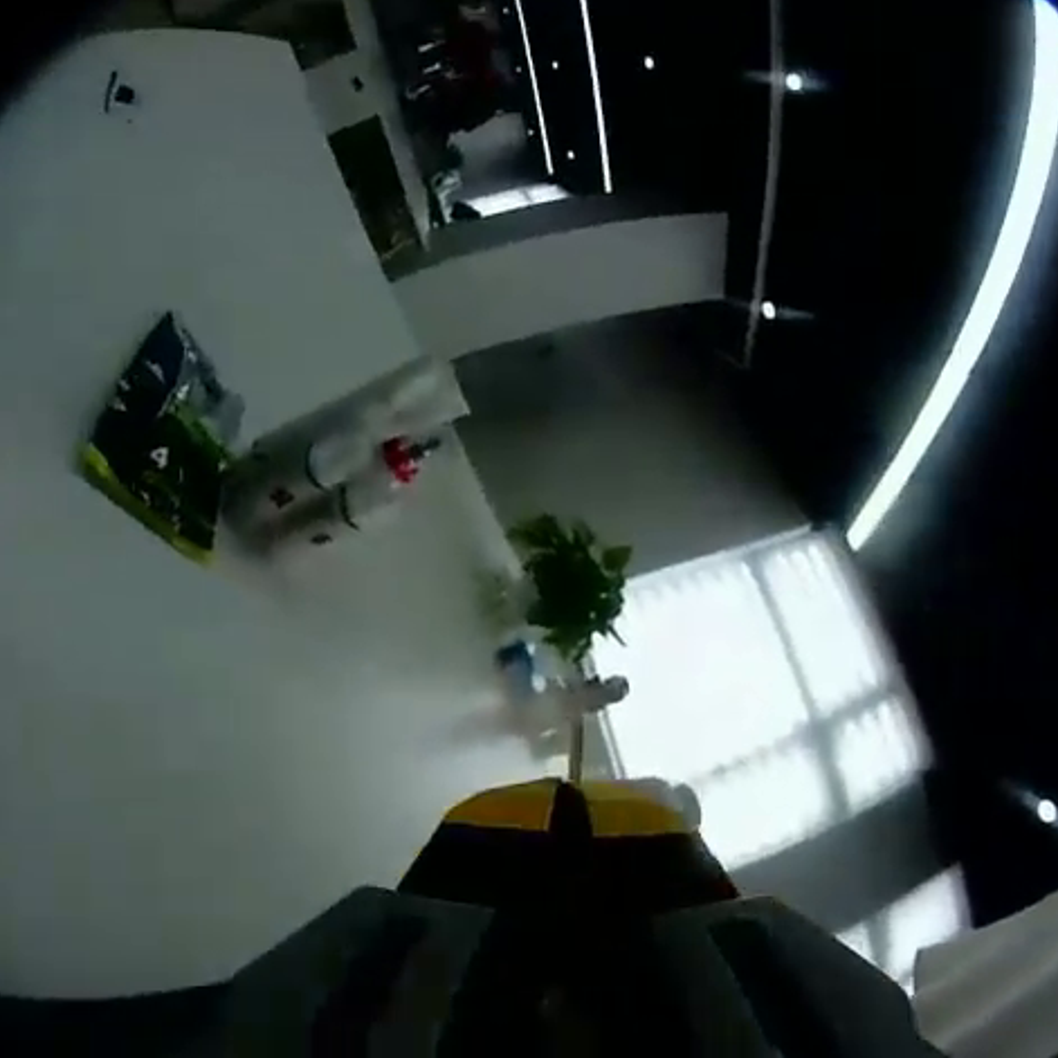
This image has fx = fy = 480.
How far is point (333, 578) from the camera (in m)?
0.417
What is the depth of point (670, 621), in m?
2.526
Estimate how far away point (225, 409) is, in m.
0.278
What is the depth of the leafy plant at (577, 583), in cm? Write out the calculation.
Actual size ≈ 32.1 cm
Edge pixels: (567, 526), (590, 650)
Size in the image = √((590 - 567)² + (650 - 526)²) = 126 px
Depth = focal length · actual size / size in the image = 480 · 32.1 / 126 = 122.3 cm
